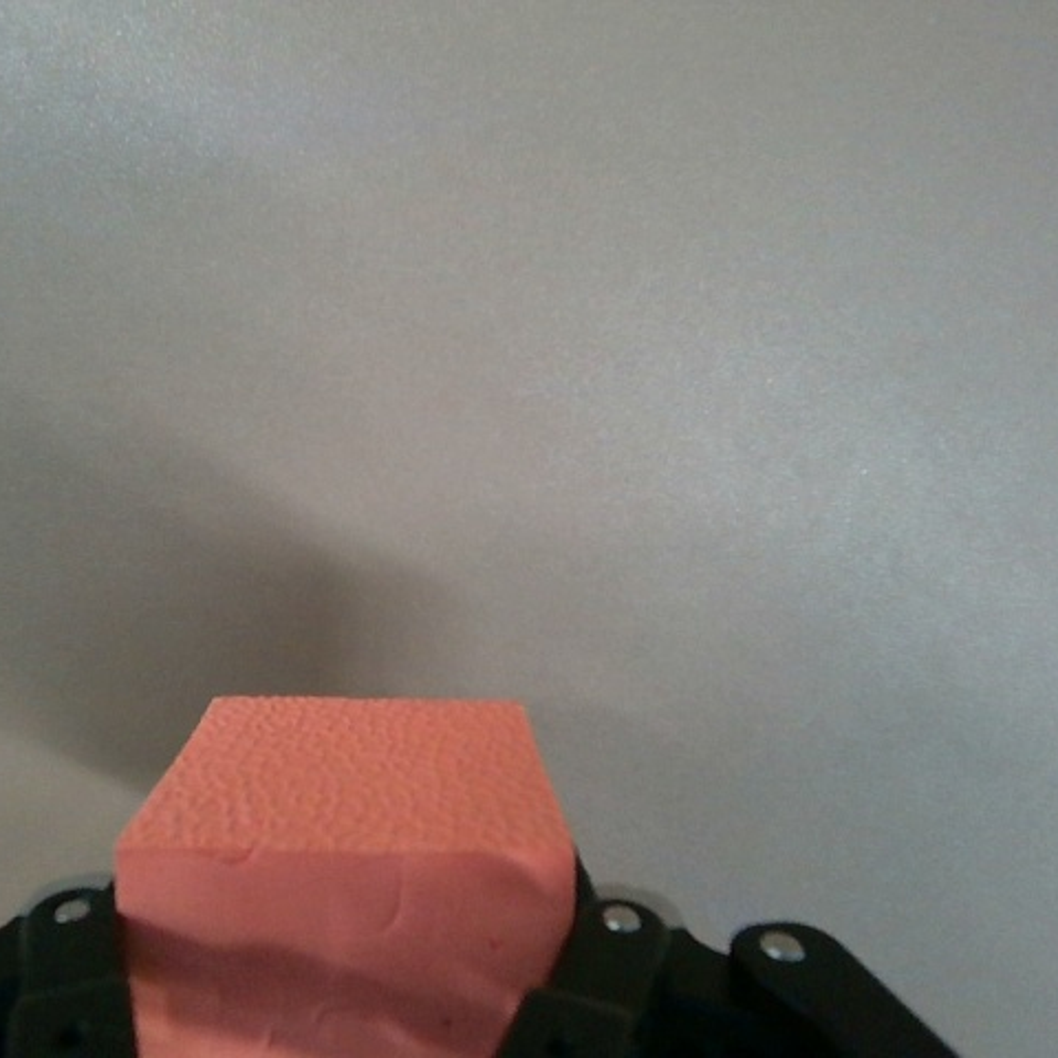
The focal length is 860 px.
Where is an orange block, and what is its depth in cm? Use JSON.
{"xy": [347, 869], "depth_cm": 10.7}
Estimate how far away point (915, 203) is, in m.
0.194
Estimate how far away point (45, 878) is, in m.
0.237
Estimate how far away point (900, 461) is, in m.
0.208
